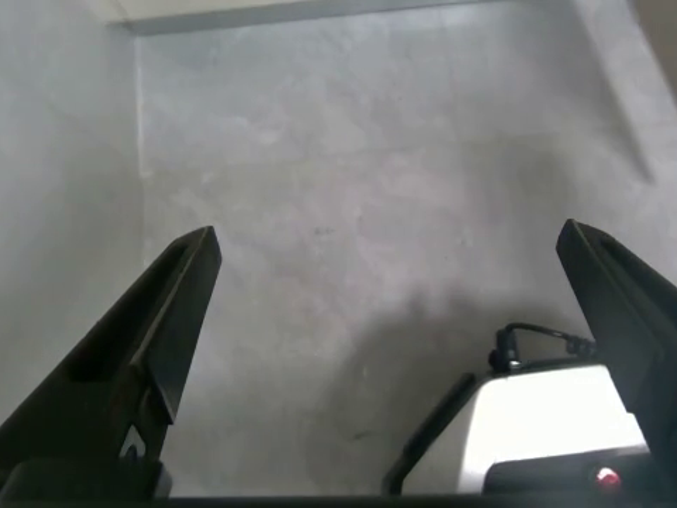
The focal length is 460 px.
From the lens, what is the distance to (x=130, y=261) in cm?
74.5

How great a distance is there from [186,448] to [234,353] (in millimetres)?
165

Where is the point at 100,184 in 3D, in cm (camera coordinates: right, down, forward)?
(-34.3, -10.1, 68.0)

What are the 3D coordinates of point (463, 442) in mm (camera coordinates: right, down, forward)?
(132, 200, 482)

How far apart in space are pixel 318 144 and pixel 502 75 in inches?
14.20

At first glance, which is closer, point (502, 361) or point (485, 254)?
point (502, 361)

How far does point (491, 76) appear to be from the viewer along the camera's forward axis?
82.6 centimetres

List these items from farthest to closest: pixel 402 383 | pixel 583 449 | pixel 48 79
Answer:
pixel 402 383
pixel 48 79
pixel 583 449

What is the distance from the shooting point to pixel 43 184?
55.4 centimetres

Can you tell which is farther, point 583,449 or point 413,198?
point 413,198

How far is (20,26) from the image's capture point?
1.761ft

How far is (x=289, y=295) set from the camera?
0.764 m

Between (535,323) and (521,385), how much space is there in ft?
0.918

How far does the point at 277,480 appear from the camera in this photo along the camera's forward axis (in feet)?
2.372

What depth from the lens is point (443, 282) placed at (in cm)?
75.6

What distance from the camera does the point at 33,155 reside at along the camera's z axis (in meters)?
0.542

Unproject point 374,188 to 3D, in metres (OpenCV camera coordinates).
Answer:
(0.061, -0.112, 0.787)

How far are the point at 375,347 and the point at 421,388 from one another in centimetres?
9.7

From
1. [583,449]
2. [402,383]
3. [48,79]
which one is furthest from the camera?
[402,383]

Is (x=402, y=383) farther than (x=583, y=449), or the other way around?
(x=402, y=383)

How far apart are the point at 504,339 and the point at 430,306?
0.212 meters

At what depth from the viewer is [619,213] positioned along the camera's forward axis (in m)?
0.771

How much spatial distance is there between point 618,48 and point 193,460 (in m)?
1.044
